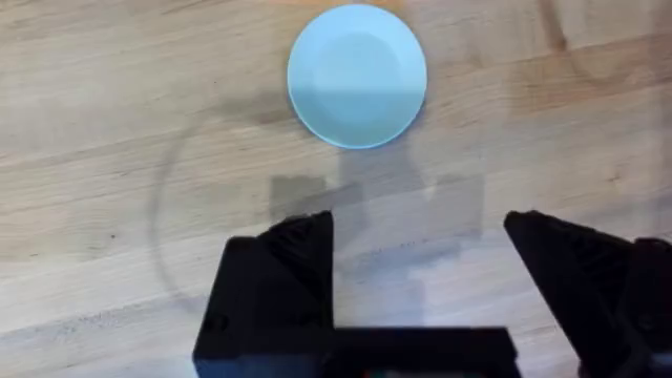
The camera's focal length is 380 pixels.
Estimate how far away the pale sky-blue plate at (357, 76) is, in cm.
31.4
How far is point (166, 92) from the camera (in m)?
0.313
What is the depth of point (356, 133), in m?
0.320
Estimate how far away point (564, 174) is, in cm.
34.4
